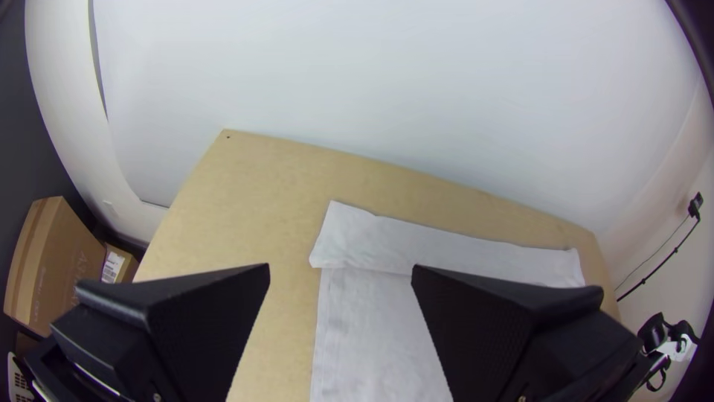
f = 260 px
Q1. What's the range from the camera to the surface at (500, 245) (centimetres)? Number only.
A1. 43.9

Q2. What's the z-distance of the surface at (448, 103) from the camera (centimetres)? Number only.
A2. 42.2

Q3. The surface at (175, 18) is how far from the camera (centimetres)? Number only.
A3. 30.4

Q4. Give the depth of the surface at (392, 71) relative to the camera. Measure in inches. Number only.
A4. 15.3

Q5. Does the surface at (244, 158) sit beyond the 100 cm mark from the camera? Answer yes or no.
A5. No.

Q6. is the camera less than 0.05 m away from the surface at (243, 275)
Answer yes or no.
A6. No.

